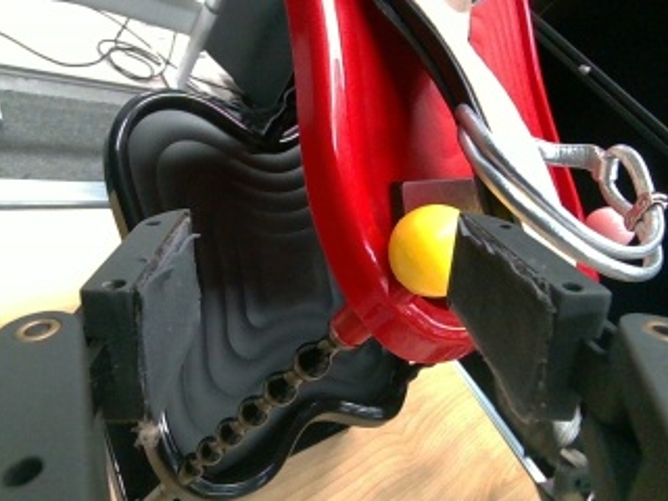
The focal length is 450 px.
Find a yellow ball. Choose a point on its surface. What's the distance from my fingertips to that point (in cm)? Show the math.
Where the fingertips would meet: at (316, 231), depth ≈ 10.8 cm
Yellow ball: at (424, 234), depth ≈ 15.1 cm
Forward = object depth − fingertip depth = 15.1 − 10.8 = 4.3 cm
Right of the fingertips ≈ 3.8 cm
Down from the fingertips ≈ -0.1 cm
Straight-line distance = √(forward² + right² + down²) = √(4.3² + 3.8² + (-0.1)²) = 5.7 cm
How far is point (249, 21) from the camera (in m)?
2.043
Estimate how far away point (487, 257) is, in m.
0.094
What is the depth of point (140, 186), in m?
0.318
